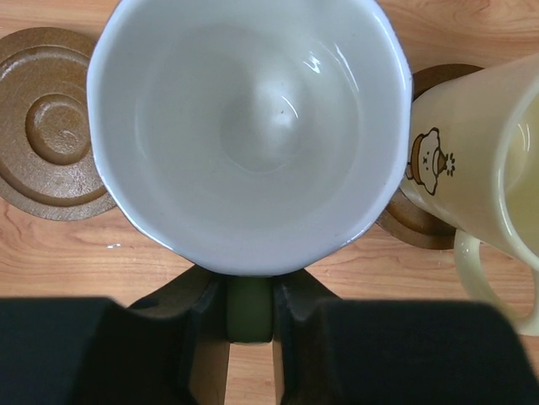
[request] how far till the fingertips are even with the white cup near column 249, row 120
[reply] approx. 1.4 cm
[request] Figure out the distance from the fingertips to the glossy cream ceramic mug near column 472, row 170.
[reply] approx. 9.1 cm
